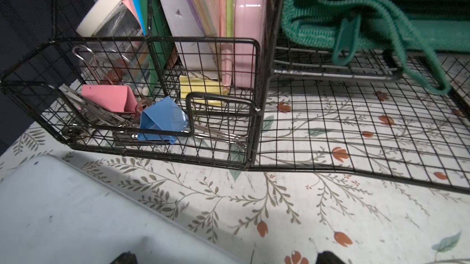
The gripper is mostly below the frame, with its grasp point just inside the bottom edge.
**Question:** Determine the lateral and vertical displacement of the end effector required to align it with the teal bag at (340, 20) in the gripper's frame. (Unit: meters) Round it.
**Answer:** right: 0.06; up: 0.10

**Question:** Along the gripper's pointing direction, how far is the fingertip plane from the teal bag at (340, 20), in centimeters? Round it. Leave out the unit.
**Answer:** 5

